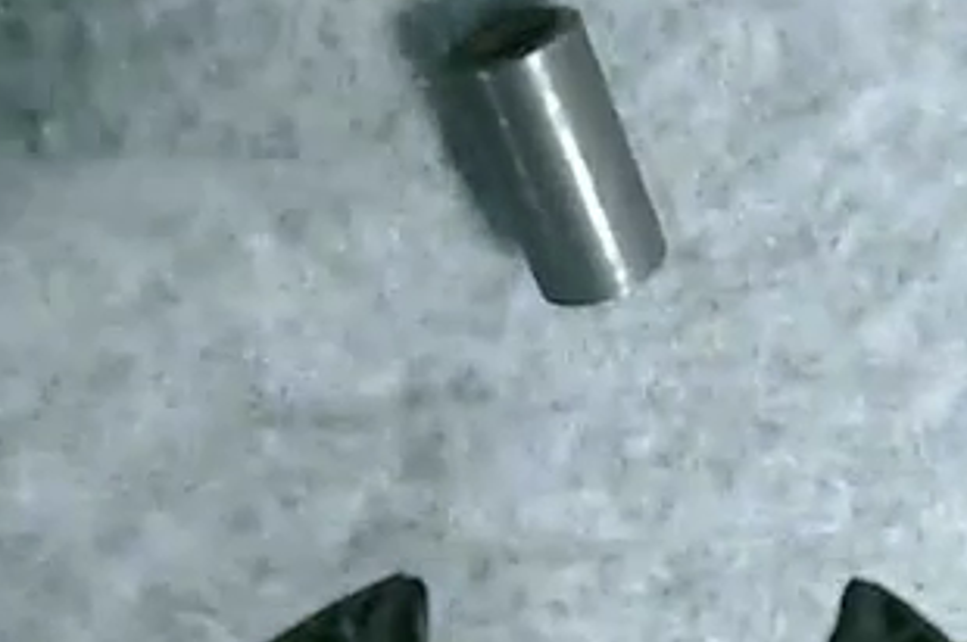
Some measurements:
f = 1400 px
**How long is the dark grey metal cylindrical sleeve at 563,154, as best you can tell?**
Approx. 1.5 inches

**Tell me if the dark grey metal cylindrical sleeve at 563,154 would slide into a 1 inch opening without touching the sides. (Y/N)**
Y

